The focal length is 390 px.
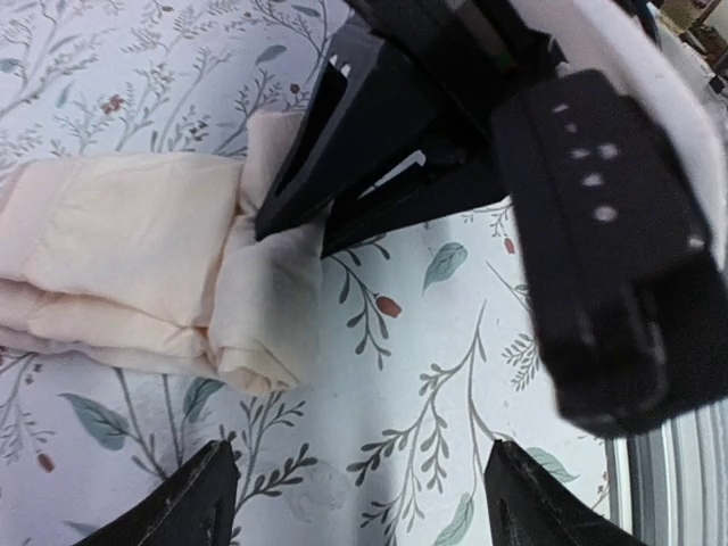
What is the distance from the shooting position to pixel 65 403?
0.355 feet

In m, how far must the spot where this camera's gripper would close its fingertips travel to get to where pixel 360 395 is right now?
0.04

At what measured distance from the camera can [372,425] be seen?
13.1 centimetres

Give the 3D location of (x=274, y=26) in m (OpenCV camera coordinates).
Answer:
(-0.055, -0.154, 0.212)

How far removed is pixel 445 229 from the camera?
172 mm

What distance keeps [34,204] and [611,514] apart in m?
0.31

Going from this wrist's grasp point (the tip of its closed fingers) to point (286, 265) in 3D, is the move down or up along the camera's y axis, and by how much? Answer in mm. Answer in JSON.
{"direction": "up", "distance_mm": 52}

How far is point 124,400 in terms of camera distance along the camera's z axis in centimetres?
11.5

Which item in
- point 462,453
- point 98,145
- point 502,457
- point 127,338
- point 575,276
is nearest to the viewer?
point 575,276

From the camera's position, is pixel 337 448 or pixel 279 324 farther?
pixel 337 448

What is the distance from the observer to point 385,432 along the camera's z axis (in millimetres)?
131

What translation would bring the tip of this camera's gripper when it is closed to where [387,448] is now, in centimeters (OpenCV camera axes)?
(0.9, 1.3, 3.5)

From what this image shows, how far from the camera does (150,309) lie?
0.11m

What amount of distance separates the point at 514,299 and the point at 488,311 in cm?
1.6

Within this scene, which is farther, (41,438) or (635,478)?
(635,478)

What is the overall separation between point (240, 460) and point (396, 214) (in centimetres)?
9.6

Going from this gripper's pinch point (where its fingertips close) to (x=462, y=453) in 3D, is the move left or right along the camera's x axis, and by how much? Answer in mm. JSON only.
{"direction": "right", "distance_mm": 38}

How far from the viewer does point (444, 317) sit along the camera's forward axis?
0.15 m

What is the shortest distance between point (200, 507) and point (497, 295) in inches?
5.51

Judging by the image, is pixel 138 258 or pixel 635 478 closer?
pixel 138 258

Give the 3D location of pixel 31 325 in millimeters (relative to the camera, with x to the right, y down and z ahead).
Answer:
(-118, 21, 103)

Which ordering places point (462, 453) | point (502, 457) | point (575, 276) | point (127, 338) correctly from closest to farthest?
1. point (575, 276)
2. point (502, 457)
3. point (127, 338)
4. point (462, 453)

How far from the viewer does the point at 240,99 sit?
0.18 meters

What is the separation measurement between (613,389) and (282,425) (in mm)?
116

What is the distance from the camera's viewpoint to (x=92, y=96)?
0.16m

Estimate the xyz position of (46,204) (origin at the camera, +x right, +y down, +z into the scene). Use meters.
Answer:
(-0.121, -0.024, 0.113)

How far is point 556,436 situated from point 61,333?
19.5cm
